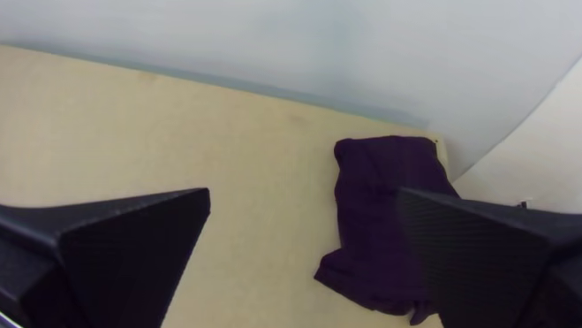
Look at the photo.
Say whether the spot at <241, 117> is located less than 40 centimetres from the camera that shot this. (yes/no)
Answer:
no
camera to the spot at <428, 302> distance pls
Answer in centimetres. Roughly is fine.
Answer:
about 39 centimetres
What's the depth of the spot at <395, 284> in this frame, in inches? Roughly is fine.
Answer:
about 15 inches
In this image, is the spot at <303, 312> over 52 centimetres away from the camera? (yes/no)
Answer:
no
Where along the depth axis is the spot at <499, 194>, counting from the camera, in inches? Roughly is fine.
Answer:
about 40 inches
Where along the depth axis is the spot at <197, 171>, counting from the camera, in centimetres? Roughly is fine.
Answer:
about 47 centimetres
